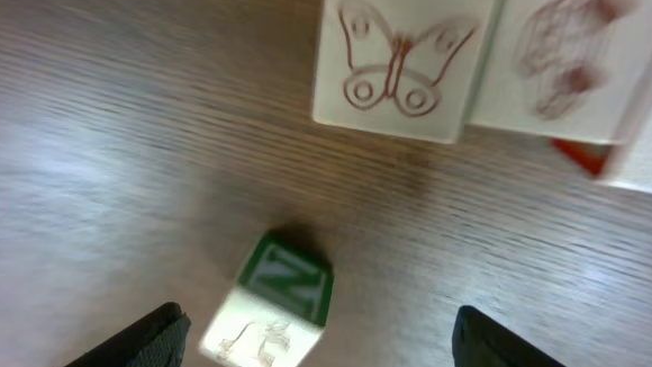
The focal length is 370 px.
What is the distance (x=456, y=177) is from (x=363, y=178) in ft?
0.09

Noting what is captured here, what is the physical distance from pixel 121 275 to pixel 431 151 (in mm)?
131

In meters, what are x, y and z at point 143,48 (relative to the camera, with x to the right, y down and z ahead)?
(-0.055, -0.041, 0.109)

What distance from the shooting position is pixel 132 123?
11.9 centimetres

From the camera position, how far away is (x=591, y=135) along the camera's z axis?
7.3 cm

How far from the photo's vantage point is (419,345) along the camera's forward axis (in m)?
0.14

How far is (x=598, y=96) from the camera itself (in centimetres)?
7.0

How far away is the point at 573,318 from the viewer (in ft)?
0.41

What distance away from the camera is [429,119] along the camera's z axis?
76mm

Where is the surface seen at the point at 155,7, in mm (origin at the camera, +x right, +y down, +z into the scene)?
(-49, -51, 104)

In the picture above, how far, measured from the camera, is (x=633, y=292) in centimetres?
11.9

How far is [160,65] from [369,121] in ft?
0.23

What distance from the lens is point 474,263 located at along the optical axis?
0.403 ft

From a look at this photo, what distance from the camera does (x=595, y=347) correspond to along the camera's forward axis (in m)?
0.13

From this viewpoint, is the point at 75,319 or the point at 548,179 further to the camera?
the point at 75,319

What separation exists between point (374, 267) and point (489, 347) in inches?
2.18

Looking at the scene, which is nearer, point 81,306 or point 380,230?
point 380,230

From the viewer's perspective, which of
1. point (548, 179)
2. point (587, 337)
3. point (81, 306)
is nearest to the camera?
point (548, 179)

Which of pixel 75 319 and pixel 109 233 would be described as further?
pixel 75 319

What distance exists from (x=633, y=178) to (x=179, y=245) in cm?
13.6

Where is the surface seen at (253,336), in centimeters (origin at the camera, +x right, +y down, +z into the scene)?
(-2.2, 4.6, 10.9)

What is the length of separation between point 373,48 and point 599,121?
0.05 meters

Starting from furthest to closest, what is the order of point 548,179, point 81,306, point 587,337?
point 81,306 > point 587,337 > point 548,179
